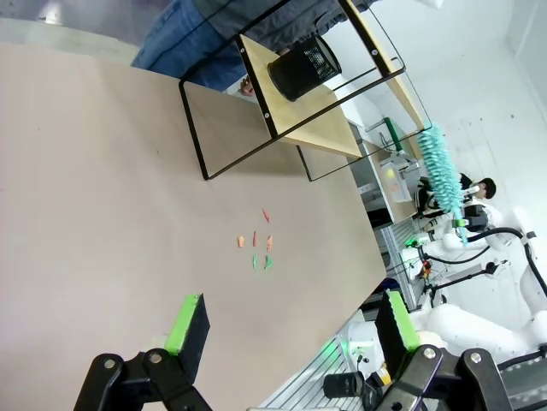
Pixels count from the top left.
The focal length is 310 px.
Using depth, how far is point <487, 142> from point <473, 33>? -> 51.0 inches.
Which of point <365, 274> and point <487, 142> is at the front, depth-wise? -> Point <365, 274>.
Which of point <140, 220> and point <473, 33> is the camera farther from? -> Point <473, 33>.
Range to point <270, 276>? -> 23.1 inches.
What's the distance from my viewpoint to point <77, 192>? -> 13.0 inches.
What distance separates point <508, 107> from the camera? -> 106.8 inches.
Taking depth into account, what's the distance between point <508, 107> and point <270, 276>? -> 145.9 inches.
